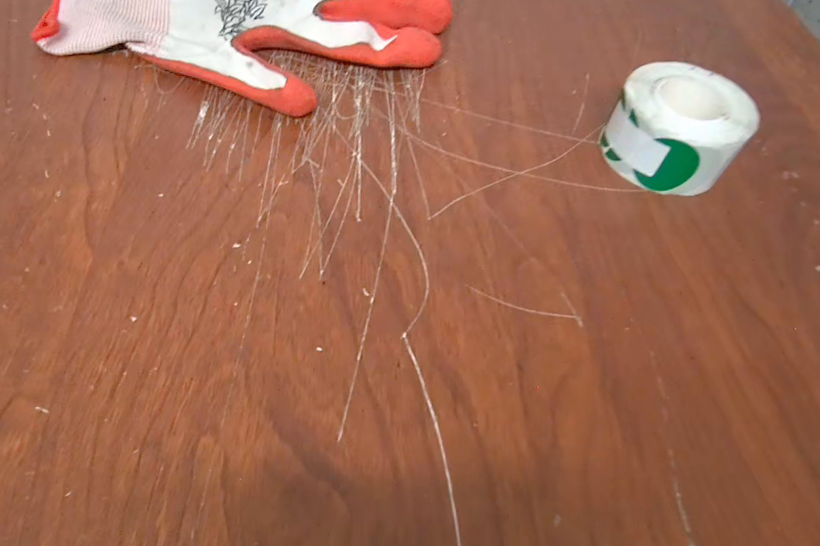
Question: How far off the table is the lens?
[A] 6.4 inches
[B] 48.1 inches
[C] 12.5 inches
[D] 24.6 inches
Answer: [A] 6.4 inches

